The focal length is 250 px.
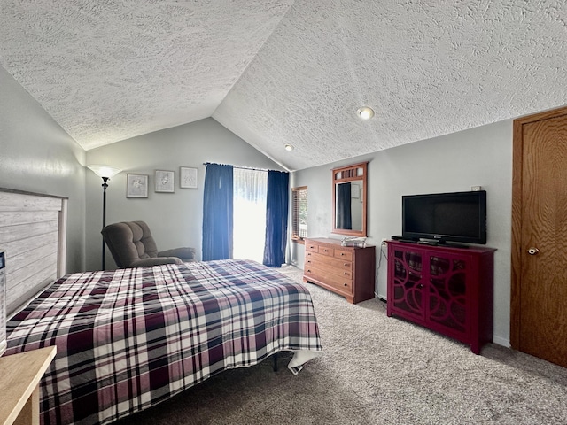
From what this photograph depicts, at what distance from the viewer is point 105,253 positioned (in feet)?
12.0

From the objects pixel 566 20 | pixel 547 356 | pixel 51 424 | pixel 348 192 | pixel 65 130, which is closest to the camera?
pixel 51 424

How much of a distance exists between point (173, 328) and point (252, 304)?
487 millimetres

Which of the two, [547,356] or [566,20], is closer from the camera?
[566,20]

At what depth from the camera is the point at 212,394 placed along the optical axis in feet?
5.27

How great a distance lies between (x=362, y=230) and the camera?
362 cm

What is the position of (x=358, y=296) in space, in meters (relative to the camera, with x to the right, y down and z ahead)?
(0.98, 1.10, 3.26)

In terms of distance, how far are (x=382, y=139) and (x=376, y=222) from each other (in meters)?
1.11

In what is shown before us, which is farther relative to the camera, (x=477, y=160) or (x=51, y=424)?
(x=477, y=160)

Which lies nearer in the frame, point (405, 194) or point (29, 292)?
point (29, 292)

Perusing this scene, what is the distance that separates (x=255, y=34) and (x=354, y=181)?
234 cm

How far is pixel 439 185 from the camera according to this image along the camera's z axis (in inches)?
106

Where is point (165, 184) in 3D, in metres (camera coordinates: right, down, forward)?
(-1.93, -0.46, 4.05)

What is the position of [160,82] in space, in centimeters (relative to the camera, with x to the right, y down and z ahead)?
(-113, -120, 229)

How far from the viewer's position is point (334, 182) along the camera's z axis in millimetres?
4102

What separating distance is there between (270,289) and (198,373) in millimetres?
650

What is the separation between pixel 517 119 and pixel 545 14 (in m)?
0.93

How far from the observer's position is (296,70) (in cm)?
250

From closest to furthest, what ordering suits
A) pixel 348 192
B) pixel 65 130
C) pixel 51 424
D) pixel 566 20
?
pixel 51 424
pixel 566 20
pixel 65 130
pixel 348 192

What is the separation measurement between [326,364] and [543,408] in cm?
132

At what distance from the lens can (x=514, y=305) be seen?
2162mm

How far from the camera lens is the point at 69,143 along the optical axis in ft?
8.96

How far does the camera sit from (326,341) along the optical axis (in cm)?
230
